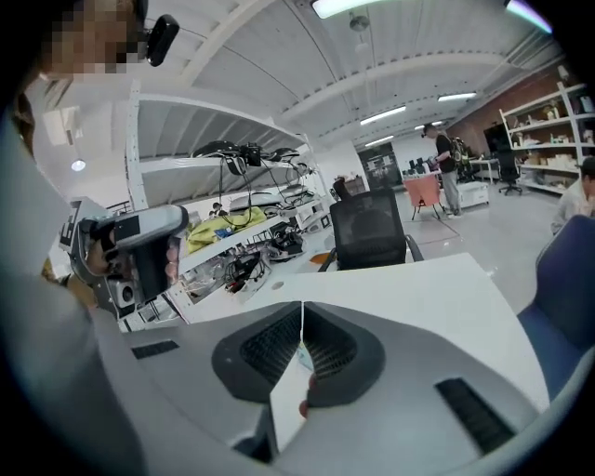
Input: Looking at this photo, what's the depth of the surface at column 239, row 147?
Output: 783 millimetres.
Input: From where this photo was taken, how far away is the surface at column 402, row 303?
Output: 281 millimetres.
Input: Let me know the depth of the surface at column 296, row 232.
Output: 1456 millimetres.
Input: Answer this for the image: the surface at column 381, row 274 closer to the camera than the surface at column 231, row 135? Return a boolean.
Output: True
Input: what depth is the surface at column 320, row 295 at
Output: 441 millimetres.
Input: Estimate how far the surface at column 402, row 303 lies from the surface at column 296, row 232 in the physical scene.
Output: 1228 millimetres.
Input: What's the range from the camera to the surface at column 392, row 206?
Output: 819 millimetres.
